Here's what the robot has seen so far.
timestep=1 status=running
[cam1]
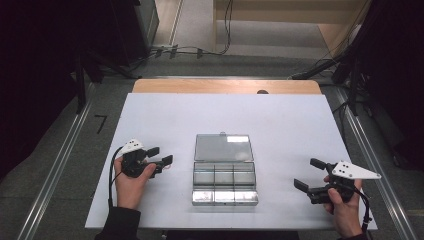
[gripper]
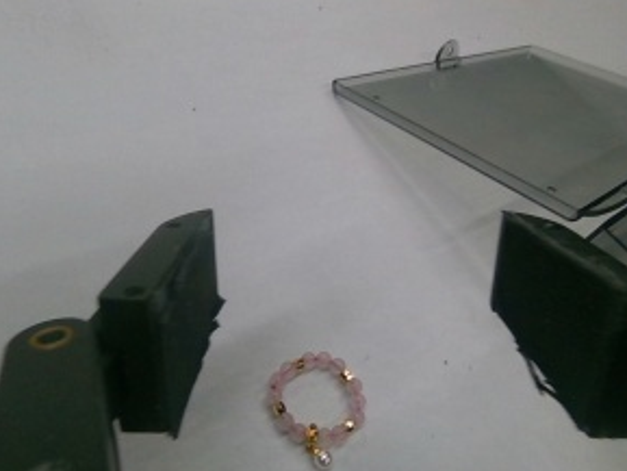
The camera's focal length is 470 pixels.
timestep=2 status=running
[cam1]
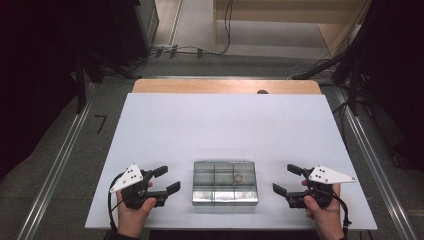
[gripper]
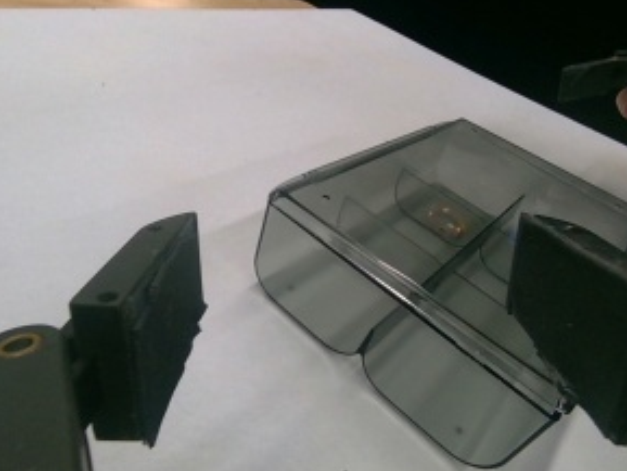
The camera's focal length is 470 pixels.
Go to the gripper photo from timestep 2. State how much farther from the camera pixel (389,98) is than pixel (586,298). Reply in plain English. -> That's about 14.6 inches.
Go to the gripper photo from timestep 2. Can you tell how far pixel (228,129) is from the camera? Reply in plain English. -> Roughly 12.5 inches.
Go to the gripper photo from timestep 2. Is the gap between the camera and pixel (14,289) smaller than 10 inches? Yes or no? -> Yes.
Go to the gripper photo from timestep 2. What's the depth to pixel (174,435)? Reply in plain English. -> Estimated at 5.9 inches.
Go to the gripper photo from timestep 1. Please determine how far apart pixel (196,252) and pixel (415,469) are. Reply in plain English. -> About 3.5 inches apart.
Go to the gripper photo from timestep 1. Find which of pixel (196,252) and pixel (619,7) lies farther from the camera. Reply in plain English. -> Pixel (619,7) is more distant.
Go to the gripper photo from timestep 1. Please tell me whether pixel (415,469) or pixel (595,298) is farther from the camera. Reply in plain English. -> Pixel (415,469) is further away.
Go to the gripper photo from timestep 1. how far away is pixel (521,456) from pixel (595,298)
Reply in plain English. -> I'd say 3.6 inches.
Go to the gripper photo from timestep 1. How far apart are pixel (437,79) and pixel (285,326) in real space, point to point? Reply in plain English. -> Somewhere around 7.2 inches.
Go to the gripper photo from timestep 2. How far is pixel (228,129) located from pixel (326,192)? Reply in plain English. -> That's roughly 5.3 inches.
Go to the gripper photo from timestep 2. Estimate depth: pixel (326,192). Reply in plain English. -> 8.2 inches from the camera.
